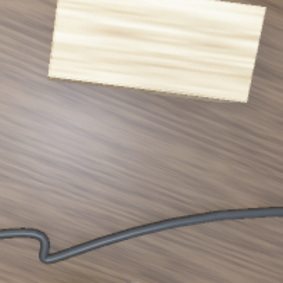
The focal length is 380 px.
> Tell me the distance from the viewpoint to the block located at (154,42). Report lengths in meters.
0.211 meters
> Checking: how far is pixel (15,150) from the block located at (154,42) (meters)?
0.106 meters
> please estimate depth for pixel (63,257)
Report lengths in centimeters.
24.2 centimeters
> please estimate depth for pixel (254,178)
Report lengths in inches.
10.8 inches
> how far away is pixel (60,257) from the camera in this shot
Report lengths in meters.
0.241 meters
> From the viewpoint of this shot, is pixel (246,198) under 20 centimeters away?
No
